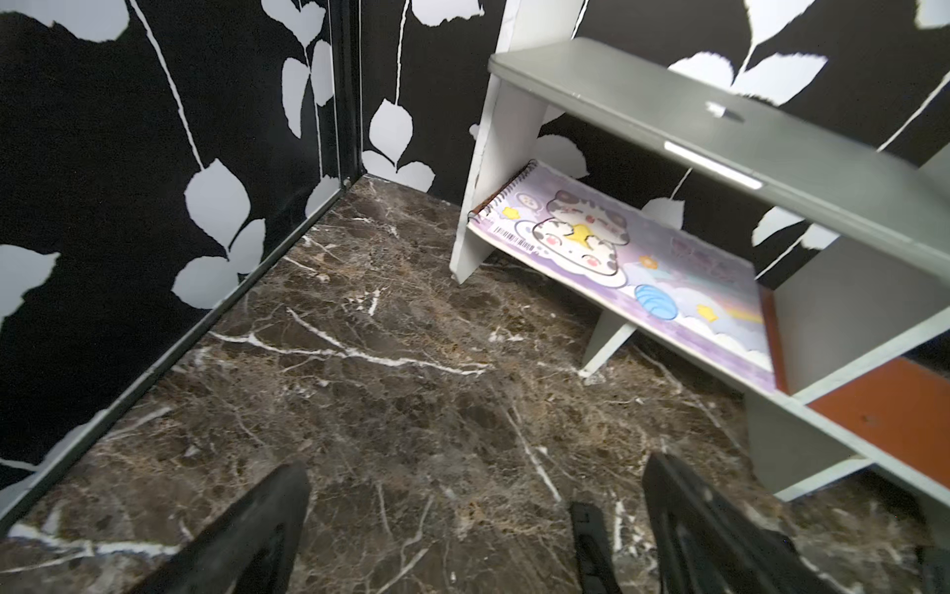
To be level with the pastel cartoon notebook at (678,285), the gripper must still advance 22.6 cm.
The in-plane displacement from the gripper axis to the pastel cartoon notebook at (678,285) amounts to 20.5 cm right and 5.6 cm down.
